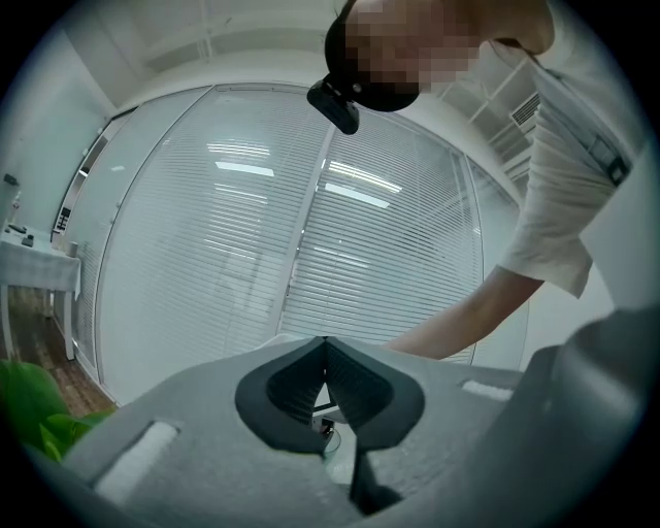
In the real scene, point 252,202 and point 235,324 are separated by 49.6 cm, point to point.
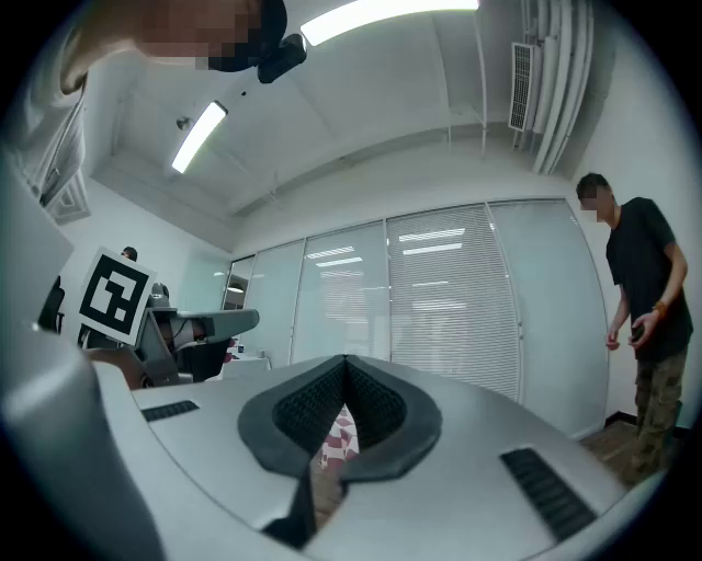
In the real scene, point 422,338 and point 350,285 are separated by 86.9 cm, point to point.
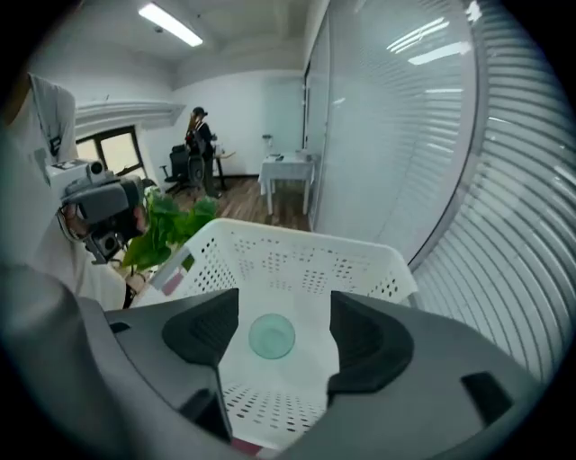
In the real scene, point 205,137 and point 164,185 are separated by 203.2 cm, point to point.
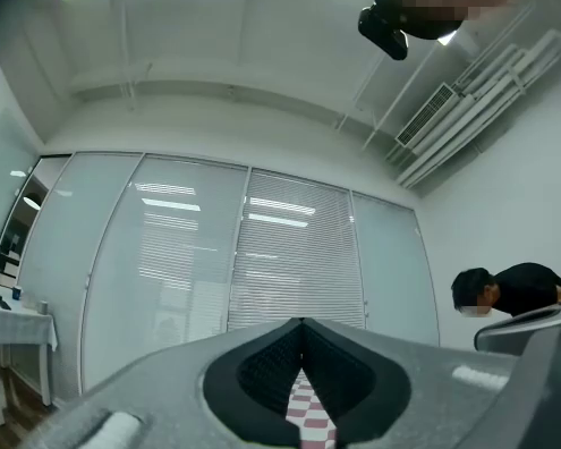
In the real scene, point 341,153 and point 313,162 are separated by 54.3 cm, point to point.
